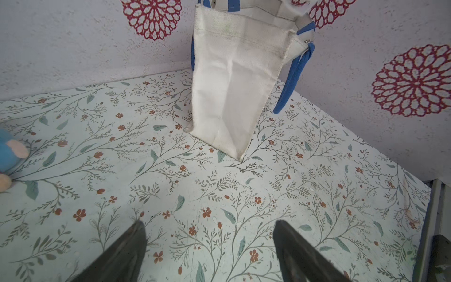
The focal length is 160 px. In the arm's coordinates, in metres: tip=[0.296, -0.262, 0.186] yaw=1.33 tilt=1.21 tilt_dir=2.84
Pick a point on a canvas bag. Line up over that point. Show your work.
Canvas bag: at (243, 48)
Where the gripper would land: (194, 265)
Offset right in the picture ≈ 0.038 m
Offset up in the picture ≈ 0.217 m
Picture right, in the arm's axes = (cos(yaw), sin(yaw)) = (cos(1.33), sin(1.33)) = (0.238, 0.971)
Picture up, in the arm's axes = (-sin(yaw), cos(yaw)) = (-0.971, 0.238)
Move = offset right · picture right + offset up · picture up = 0.038 · (0.238, 0.971) + 0.217 · (-0.971, 0.238) = (-0.202, 0.089) m
New position = tip + move = (0.296, -0.262) + (-0.202, 0.089) = (0.094, -0.173) m
Length of the move = √((-0.202)² + 0.089²) = 0.221 m
Lined up already (within 0.02 m)? 0.221 ≥ 0.02, so no
